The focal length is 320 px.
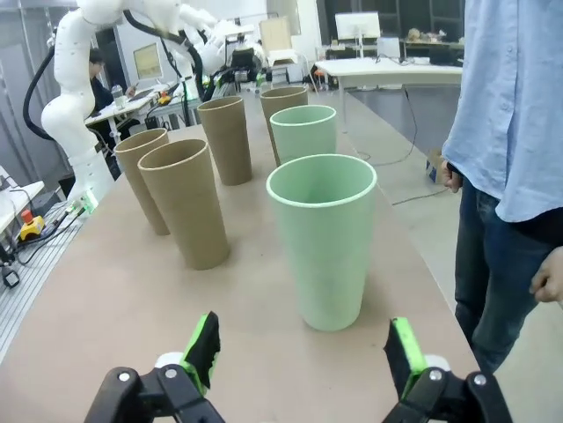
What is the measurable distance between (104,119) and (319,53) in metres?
4.167

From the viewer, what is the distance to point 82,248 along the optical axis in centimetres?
51.1

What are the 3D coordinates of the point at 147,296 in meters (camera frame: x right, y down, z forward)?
(-0.179, 0.100, 0.386)

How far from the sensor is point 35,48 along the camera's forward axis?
266.0 cm

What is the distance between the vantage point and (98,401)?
69mm

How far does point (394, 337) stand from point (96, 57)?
3.661 metres

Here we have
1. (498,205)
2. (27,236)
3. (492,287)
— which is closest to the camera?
(498,205)

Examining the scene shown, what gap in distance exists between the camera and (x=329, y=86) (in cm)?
523.2

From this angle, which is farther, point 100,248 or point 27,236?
point 27,236

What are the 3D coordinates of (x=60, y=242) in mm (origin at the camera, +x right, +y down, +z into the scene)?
(-684, 67, 804)

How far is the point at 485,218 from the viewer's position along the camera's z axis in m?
0.515

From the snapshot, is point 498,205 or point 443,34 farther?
point 443,34

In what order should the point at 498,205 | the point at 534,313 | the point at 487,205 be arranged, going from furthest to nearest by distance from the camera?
the point at 534,313 → the point at 487,205 → the point at 498,205

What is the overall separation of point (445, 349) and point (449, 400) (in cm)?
22.8

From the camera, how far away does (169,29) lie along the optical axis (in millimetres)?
707

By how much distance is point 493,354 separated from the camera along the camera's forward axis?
0.630 meters

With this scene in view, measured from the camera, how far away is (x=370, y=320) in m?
0.313

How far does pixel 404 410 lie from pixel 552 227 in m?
0.507

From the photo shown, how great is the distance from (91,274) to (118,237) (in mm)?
97

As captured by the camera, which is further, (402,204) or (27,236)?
(402,204)

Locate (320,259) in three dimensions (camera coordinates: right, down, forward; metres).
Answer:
(0.031, 0.030, 0.244)

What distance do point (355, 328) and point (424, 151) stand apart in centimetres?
277.6

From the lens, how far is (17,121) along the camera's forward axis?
2543 millimetres
